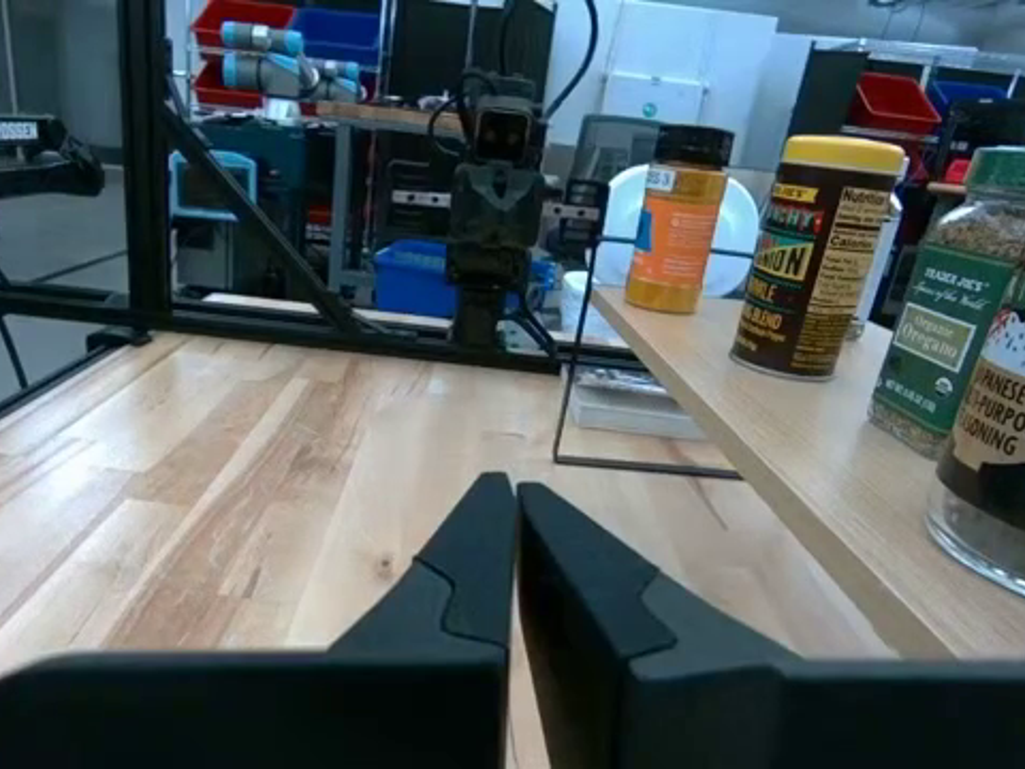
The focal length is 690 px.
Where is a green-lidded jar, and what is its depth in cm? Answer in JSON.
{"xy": [974, 238], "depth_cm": 23.7}
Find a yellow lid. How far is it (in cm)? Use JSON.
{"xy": [865, 157], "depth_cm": 29.1}
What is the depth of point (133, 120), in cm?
68.5
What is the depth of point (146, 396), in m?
0.597
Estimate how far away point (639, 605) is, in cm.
6.6
